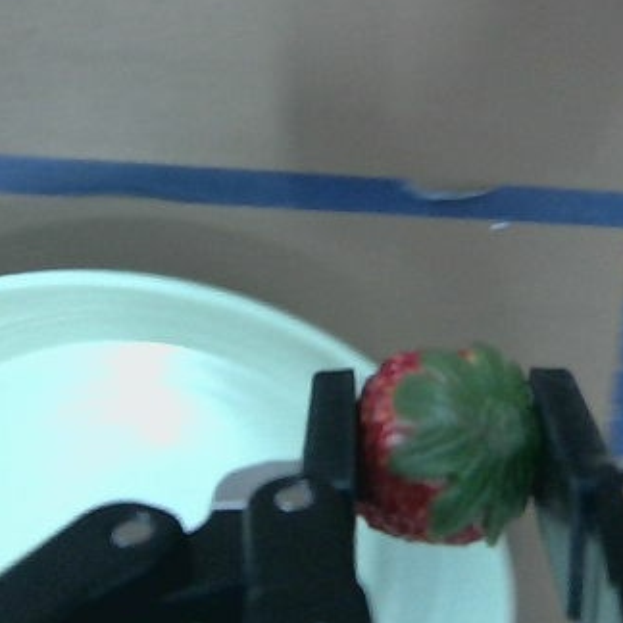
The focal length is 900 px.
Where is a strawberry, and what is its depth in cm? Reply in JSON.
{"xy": [448, 435], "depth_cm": 13.4}
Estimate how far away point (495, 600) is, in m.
0.24
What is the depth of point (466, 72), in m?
0.21
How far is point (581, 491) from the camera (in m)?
0.12
